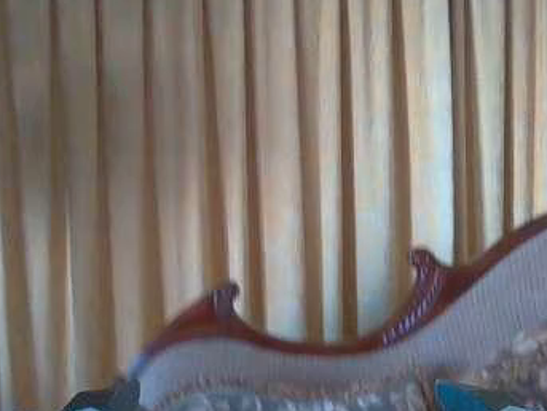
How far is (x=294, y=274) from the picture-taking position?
2.308 m

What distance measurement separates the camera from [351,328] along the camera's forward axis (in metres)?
2.301

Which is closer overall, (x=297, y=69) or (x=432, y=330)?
(x=432, y=330)

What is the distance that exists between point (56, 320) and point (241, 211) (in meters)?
0.801

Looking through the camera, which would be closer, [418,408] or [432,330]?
[418,408]

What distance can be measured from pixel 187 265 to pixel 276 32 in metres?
0.905

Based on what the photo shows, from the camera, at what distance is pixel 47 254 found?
2282mm

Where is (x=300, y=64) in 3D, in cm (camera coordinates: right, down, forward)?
(9.8, -50.8, 231.4)

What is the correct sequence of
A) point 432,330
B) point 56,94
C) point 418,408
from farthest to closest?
point 56,94 → point 432,330 → point 418,408

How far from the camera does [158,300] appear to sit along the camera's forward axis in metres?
2.307

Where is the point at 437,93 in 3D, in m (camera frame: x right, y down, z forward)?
(0.590, -0.401, 2.299)

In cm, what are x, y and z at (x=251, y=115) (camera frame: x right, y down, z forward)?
(-8.1, -32.5, 230.8)

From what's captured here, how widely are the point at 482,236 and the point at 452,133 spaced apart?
15.84 inches

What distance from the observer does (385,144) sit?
91.36 inches

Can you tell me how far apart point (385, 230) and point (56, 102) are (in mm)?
1282

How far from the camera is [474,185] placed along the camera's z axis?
236.6 cm

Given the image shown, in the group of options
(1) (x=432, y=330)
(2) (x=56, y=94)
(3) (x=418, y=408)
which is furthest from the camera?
(2) (x=56, y=94)

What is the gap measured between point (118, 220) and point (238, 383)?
95.9 cm

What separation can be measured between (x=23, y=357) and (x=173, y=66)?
47.34 inches

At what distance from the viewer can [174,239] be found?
7.555 feet

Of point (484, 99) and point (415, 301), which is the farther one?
point (484, 99)

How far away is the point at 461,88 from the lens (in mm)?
2355

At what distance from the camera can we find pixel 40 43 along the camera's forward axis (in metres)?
2.271
